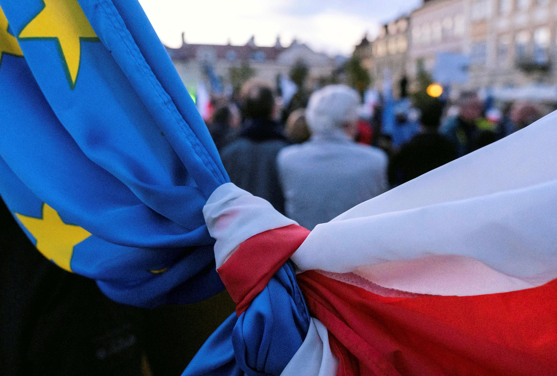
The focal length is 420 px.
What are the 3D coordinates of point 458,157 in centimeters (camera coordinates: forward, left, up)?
(367, -155, 27)

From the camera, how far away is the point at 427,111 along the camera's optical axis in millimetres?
3318

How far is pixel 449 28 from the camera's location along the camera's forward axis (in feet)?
105

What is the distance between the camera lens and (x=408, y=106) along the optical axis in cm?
807

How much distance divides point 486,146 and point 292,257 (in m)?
0.37

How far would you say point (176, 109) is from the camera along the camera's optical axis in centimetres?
81

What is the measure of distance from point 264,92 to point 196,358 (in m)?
2.19

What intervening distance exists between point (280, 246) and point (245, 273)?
0.25 ft

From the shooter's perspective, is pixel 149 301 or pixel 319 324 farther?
pixel 149 301

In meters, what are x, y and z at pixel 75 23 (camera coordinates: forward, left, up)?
(0.84, 0.42, 0.34)

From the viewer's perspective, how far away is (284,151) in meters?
2.39

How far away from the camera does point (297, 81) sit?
127 feet

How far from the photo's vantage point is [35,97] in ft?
3.11

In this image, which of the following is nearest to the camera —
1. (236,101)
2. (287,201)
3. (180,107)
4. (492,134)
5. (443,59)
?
(180,107)

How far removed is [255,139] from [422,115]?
147 cm

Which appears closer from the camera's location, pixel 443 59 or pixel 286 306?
pixel 286 306

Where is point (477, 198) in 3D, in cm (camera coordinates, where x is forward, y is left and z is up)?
(60, -28, -2)

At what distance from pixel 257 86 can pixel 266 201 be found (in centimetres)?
212

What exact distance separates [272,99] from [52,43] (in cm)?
203

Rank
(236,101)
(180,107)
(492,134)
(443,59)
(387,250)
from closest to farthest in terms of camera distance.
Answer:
(387,250), (180,107), (492,134), (443,59), (236,101)

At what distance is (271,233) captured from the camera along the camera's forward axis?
0.74 metres

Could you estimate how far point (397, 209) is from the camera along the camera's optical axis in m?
0.72

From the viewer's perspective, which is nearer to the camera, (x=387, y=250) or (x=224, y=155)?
(x=387, y=250)
